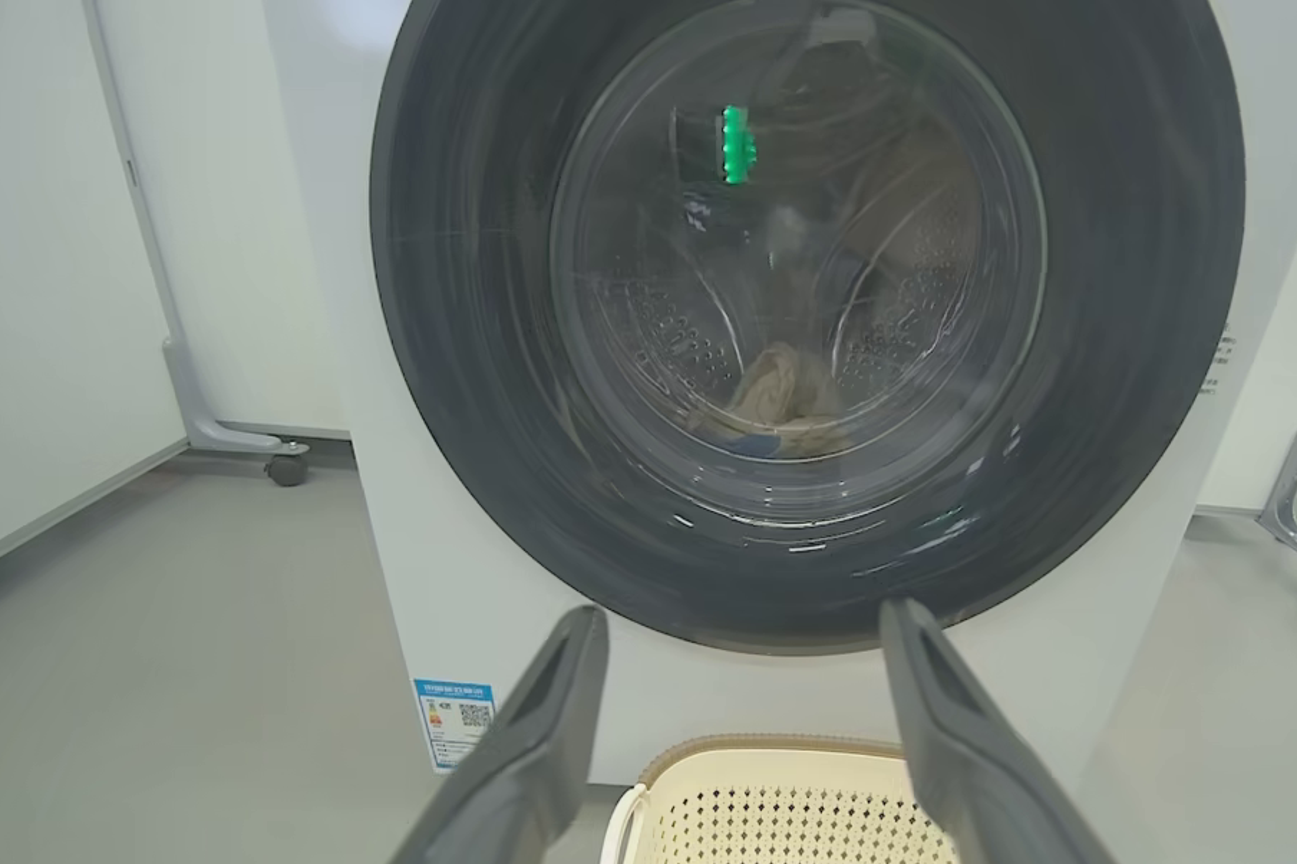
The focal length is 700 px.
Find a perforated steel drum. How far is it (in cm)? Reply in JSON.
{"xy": [687, 327], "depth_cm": 43.2}
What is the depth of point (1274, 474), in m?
1.063
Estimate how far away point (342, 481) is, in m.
1.041
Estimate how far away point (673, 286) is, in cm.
42.0
